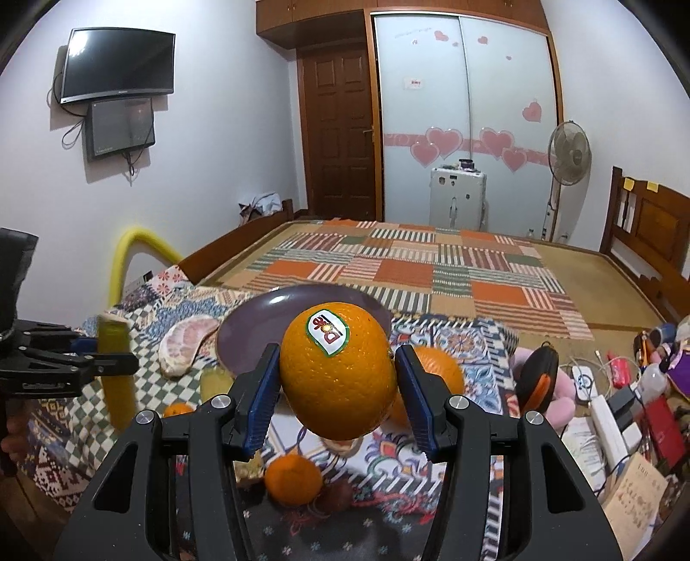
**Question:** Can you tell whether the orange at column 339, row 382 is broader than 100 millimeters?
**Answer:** No.

